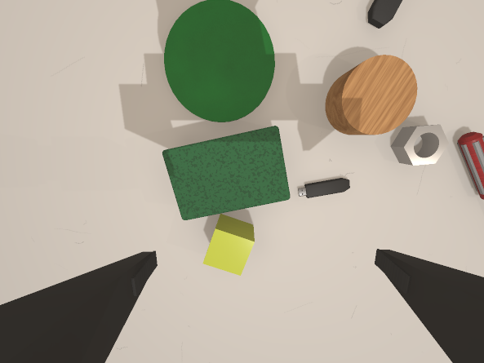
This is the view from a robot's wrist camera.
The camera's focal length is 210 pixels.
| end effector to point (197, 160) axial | 2.6 in |
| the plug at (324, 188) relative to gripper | right by 2.5 in, up by 0.5 in, forward by 3.8 in |
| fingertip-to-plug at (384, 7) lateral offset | right by 3.7 in |
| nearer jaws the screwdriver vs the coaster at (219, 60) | the coaster |
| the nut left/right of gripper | right |
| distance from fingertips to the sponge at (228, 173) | 3.0 in |
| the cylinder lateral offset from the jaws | right by 3.2 in |
